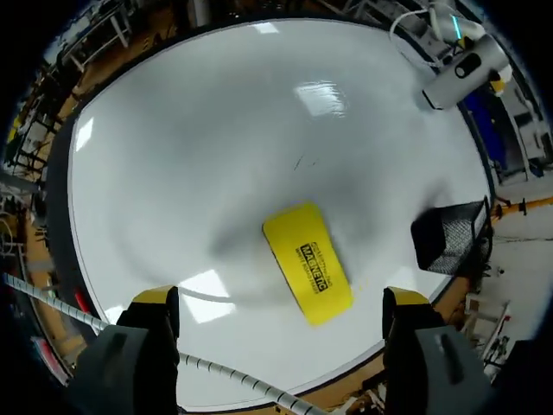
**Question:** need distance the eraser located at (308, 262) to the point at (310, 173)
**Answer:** 8.9 centimetres

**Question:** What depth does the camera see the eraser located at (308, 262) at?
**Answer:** 14.6 centimetres

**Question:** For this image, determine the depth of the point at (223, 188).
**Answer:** 17.0 centimetres

